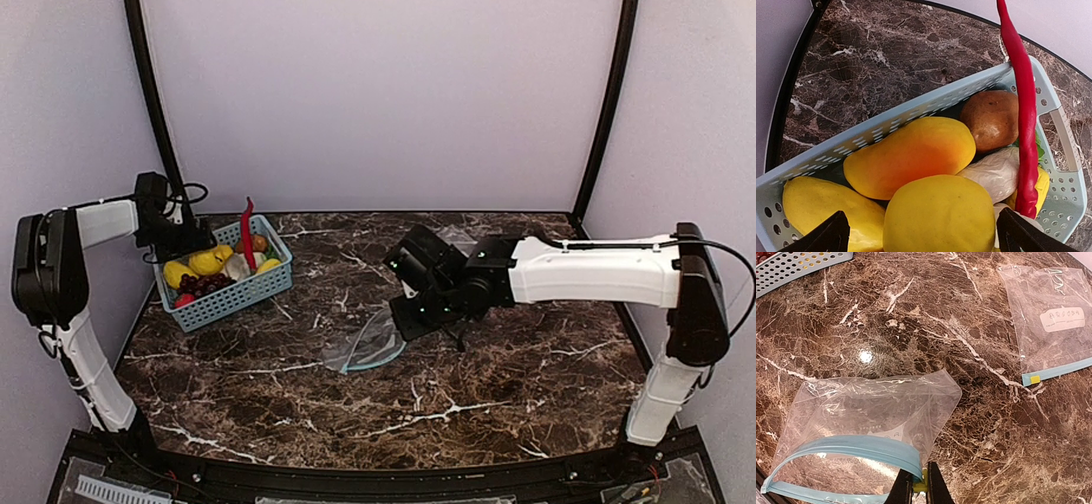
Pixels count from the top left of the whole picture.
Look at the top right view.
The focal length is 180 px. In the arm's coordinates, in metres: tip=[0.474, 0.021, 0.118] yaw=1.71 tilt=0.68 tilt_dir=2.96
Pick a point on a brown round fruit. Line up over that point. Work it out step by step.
Brown round fruit: at (992, 118)
Spot straight below the gripper: (924, 222)
Offset right in the picture ≈ 0.080 m
Offset up in the picture ≈ 0.076 m
Picture right, in the arm's axes = (cos(yaw), sin(yaw)) = (cos(1.71), sin(1.71)) = (-0.139, 0.990)
Picture up, in the arm's axes = (-sin(yaw), cos(yaw)) = (-0.990, -0.139)
Move = offset right × picture right + offset up × picture up = 0.080 × (-0.139, 0.990) + 0.076 × (-0.990, -0.139) = (-0.086, 0.069) m
New position = tip + move = (0.474, 0.021) + (-0.086, 0.069) = (0.388, 0.090) m
Length of the move = √((-0.086)² + 0.069²) = 0.110 m
Lined up already (within 0.02 m)? 0.110 ≥ 0.02, so no
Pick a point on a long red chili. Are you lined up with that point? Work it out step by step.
Long red chili: at (1021, 105)
Spot straight below the gripper: (924, 222)
Offset right in the picture ≈ 0.088 m
Offset up in the picture ≈ 0.078 m
Picture right, in the arm's axes = (cos(yaw), sin(yaw)) = (cos(1.71), sin(1.71)) = (-0.139, 0.990)
Picture up, in the arm's axes = (-sin(yaw), cos(yaw)) = (-0.990, -0.139)
Move = offset right × picture right + offset up × picture up = 0.088 × (-0.139, 0.990) + 0.078 × (-0.990, -0.139) = (-0.089, 0.076) m
New position = tip + move = (0.474, 0.021) + (-0.089, 0.076) = (0.385, 0.097) m
Length of the move = √((-0.089)² + 0.076²) = 0.117 m
Lined up (within 0.02 m)? 0.117 ≥ 0.02, so no
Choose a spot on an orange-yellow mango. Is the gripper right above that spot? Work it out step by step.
Orange-yellow mango: at (911, 155)
Spot straight below the gripper: (924, 222)
Offset right in the picture ≈ 0.000 m
Offset up in the picture ≈ 0.041 m
Picture right, in the arm's axes = (cos(yaw), sin(yaw)) = (cos(1.71), sin(1.71)) = (-0.139, 0.990)
Picture up, in the arm's axes = (-sin(yaw), cos(yaw)) = (-0.990, -0.139)
Move = offset right × picture right + offset up × picture up = 0.000 × (-0.139, 0.990) + 0.041 × (-0.990, -0.139) = (-0.041, -0.006) m
New position = tip + move = (0.474, 0.021) + (-0.041, -0.006) = (0.433, 0.015) m
Length of the move = √((-0.041)² + (-0.006)²) = 0.041 m
Lined up (within 0.02 m)? 0.041 ≥ 0.02, so no
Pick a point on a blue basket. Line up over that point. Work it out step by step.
Blue basket: at (913, 107)
Spot straight below the gripper: (924, 222)
Offset right in the picture ≈ -0.002 m
Offset up in the picture ≈ 0.070 m
Picture right, in the arm's axes = (cos(yaw), sin(yaw)) = (cos(1.71), sin(1.71)) = (-0.139, 0.990)
Picture up, in the arm's axes = (-sin(yaw), cos(yaw)) = (-0.990, -0.139)
Move = offset right × picture right + offset up × picture up = -0.002 × (-0.139, 0.990) + 0.070 × (-0.990, -0.139) = (-0.069, -0.012) m
New position = tip + move = (0.474, 0.021) + (-0.069, -0.012) = (0.405, 0.009) m
Length of the move = √((-0.069)² + (-0.012)²) = 0.070 m
Lined up already (within 0.02 m)? 0.070 ≥ 0.02, so no
